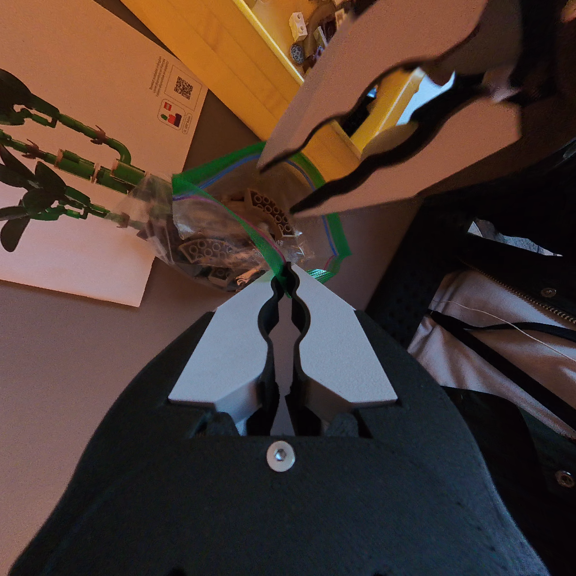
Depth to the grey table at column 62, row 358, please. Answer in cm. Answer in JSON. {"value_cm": 18.8}
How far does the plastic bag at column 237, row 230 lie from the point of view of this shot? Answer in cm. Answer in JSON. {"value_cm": 13.9}
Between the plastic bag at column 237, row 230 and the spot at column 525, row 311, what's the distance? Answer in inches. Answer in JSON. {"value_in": 13.6}
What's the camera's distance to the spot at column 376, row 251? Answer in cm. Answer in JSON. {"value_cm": 32.1}
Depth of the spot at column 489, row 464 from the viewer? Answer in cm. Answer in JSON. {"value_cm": 24.2}
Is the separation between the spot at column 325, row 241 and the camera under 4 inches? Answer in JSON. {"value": false}
